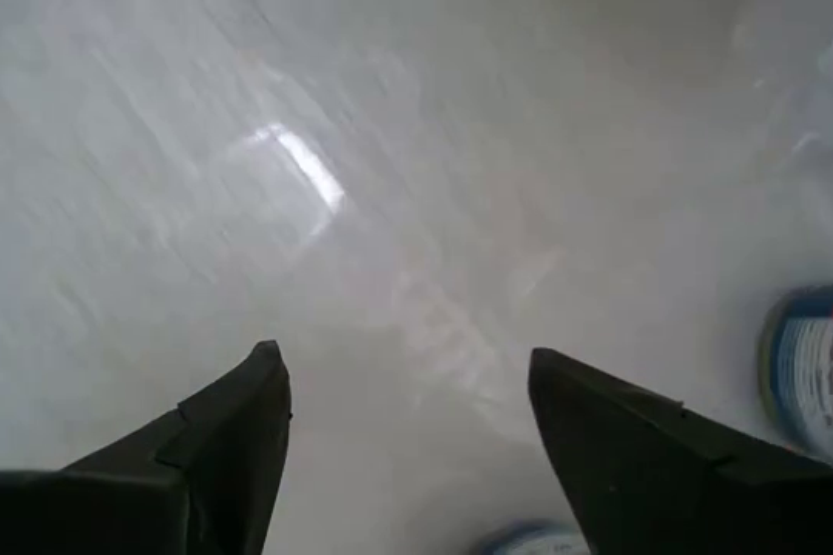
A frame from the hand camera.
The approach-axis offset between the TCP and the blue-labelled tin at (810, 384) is 71 mm.
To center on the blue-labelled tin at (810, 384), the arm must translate right.
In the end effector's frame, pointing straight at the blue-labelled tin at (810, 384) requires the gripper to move down.
